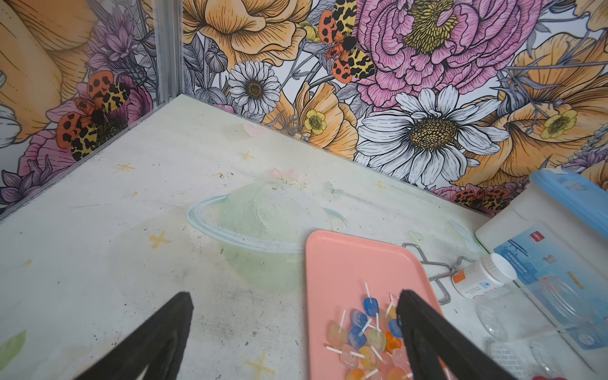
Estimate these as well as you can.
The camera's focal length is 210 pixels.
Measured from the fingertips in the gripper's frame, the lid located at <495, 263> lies 32 cm right, 17 cm down and 19 cm forward.
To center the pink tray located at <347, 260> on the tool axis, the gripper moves 8 cm right and 17 cm down.
